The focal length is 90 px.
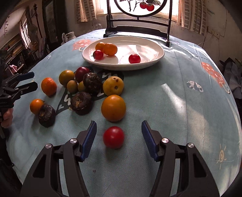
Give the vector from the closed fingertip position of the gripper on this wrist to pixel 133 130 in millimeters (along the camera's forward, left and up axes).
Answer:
(3, -19, -10)

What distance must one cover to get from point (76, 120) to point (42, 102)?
0.104 m

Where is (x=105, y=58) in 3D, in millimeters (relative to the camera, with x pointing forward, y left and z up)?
(259, 45, 122)

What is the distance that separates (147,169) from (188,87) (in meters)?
0.189

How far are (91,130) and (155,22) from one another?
0.538 meters

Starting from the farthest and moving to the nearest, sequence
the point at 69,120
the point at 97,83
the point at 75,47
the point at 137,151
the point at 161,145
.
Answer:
1. the point at 75,47
2. the point at 97,83
3. the point at 69,120
4. the point at 137,151
5. the point at 161,145

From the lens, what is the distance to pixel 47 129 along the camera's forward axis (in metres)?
0.134

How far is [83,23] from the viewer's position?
983mm

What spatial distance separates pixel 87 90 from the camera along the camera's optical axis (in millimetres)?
166

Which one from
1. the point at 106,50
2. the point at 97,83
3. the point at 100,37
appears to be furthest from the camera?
the point at 100,37

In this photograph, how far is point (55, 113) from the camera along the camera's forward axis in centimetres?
15.6

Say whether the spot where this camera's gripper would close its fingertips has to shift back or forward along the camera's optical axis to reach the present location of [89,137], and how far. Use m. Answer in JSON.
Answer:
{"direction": "back", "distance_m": 0.043}

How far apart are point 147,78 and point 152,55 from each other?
0.385 ft

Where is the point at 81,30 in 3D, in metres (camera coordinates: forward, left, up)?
(1.085, 0.608, 1.084)

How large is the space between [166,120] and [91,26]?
1.466 metres

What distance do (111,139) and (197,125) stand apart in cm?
14.9

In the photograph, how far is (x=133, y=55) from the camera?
0.208m

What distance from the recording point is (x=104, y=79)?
207mm

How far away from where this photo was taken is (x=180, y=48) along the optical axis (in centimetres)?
33.3

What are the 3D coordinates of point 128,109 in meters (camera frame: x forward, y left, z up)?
(0.156, -0.015, -0.017)

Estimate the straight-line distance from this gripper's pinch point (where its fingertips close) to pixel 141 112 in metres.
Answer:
0.041

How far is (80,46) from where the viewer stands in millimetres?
365

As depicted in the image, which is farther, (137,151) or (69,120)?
(69,120)

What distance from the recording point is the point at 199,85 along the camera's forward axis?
169 mm

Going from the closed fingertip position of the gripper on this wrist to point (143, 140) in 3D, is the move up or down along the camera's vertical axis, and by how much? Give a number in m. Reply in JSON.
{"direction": "down", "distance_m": 0.023}

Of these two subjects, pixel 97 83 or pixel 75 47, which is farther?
pixel 75 47

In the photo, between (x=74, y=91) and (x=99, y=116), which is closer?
(x=99, y=116)
